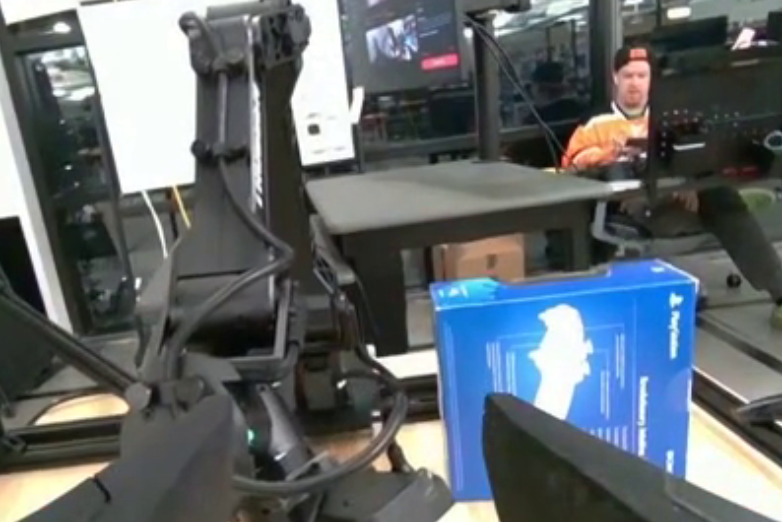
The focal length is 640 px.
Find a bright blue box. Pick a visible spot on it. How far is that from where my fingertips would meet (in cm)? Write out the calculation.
Where the fingertips would meet: at (366, 417), depth ≈ 10.9 cm
Bright blue box: at (597, 326), depth ≈ 46.3 cm
Ahead = object depth − fingertip depth = 46.3 − 10.9 = 35.4 cm
Right of the fingertips ≈ 20.4 cm
Down from the fingertips ≈ -0.6 cm
Total distance = √(ahead² + right² + down²) = √(35.4² + 20.4² + (-0.6)²) = 40.9 cm
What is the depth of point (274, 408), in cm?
29.0
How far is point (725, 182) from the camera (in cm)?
204.5
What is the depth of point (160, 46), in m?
2.843
